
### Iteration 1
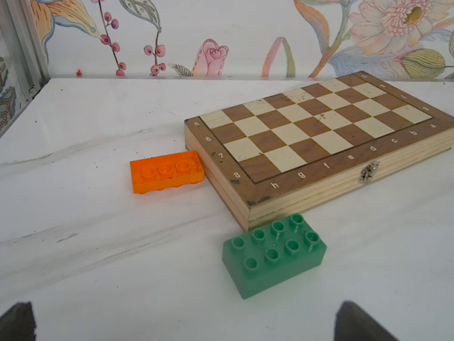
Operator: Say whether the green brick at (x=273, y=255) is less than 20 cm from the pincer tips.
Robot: yep

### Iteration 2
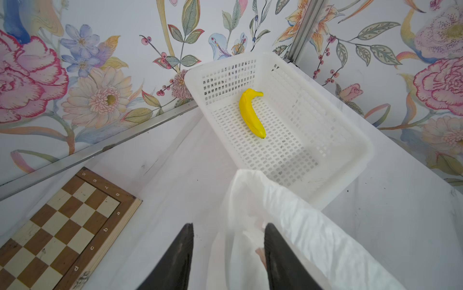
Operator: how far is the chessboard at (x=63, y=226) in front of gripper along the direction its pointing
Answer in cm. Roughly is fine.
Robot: 11 cm

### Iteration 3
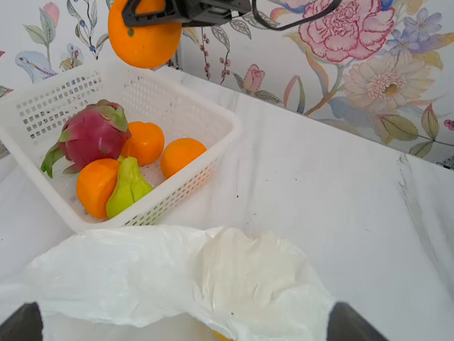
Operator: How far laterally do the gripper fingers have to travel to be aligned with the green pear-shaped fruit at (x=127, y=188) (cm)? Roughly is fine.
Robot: 7 cm to the left
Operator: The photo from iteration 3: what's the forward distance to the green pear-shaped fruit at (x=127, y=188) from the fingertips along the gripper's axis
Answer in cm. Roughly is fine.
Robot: 28 cm
